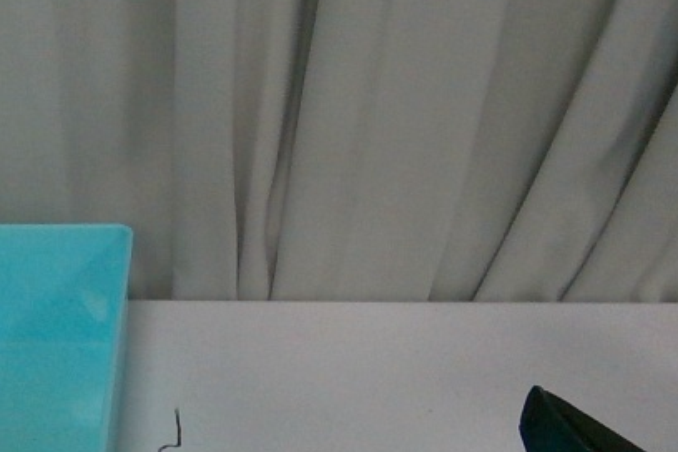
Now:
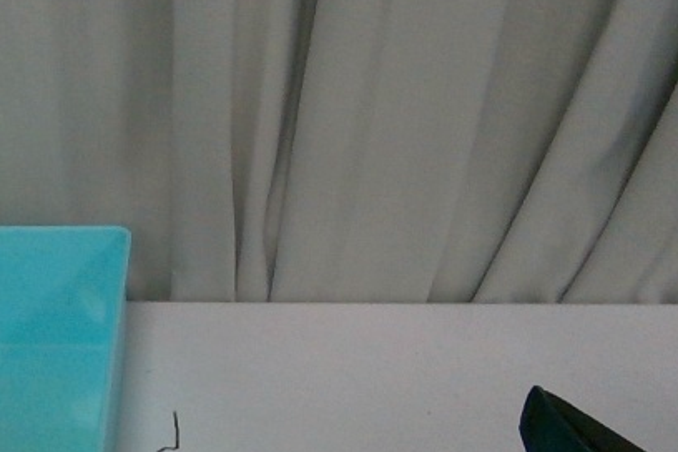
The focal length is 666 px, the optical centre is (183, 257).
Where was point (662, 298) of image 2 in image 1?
[663, 296]
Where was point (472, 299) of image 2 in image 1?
[473, 298]
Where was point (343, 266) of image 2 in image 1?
[344, 265]
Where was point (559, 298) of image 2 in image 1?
[560, 296]
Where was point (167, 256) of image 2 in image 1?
[168, 255]
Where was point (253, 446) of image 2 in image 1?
[255, 444]
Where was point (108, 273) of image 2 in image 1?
[110, 271]
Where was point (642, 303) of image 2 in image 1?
[643, 301]
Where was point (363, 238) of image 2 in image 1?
[364, 237]
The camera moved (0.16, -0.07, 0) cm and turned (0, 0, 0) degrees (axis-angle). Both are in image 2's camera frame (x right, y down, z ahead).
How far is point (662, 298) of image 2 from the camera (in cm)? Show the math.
In image 1: (663, 296)
Lens distortion: small
With the camera's turn undone = (663, 296) rotated by (0, 0, 0) degrees = (663, 296)
Shift in y = 296 - 298 = -2 px, too small to triangulate
Depth ≈ 56.8 cm
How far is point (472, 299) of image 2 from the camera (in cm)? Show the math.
In image 1: (473, 298)
Lens distortion: small
With the camera's turn undone = (473, 298) rotated by (0, 0, 0) degrees = (473, 298)
Shift in x = 473 - 472 = 1 px, too small to triangulate
Depth ≈ 57.4 cm
